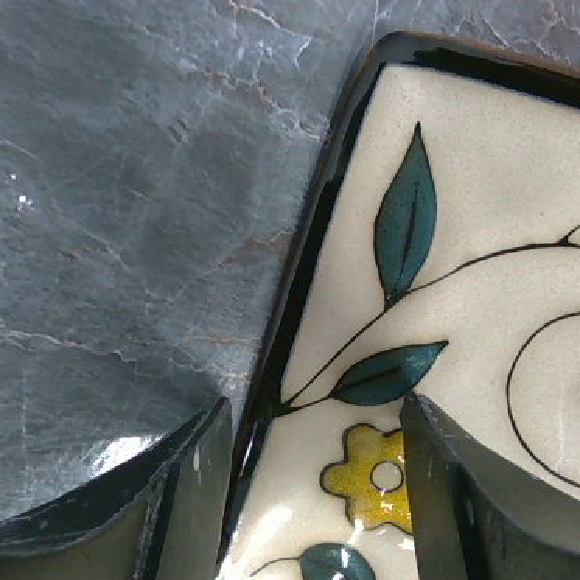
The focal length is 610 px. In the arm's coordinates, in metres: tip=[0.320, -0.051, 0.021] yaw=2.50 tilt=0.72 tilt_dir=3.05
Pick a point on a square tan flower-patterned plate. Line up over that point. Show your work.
Square tan flower-patterned plate: at (559, 254)
Spot straight below the gripper: (314, 411)
Gap right in the picture ~ 0.042 m
Gap up in the picture ~ 0.041 m
Picture right, in the arm's axes = (cos(yaw), sin(yaw)) = (cos(2.50), sin(2.50)) = (-0.801, 0.598)
Picture up, in the arm's axes = (-sin(yaw), cos(yaw)) = (-0.598, -0.801)
Move = gap right * picture right + gap up * picture up = 0.042 * (-0.801, 0.598) + 0.041 * (-0.598, -0.801) = (-0.058, -0.008) m
New position = tip + move = (0.320, -0.051) + (-0.058, -0.008) = (0.262, -0.059) m
Distance to move = sqrt((-0.058)**2 + (-0.008)**2) = 0.059 m
Lined up to begin with (within 0.02 m)? 0.059 >= 0.02, so no
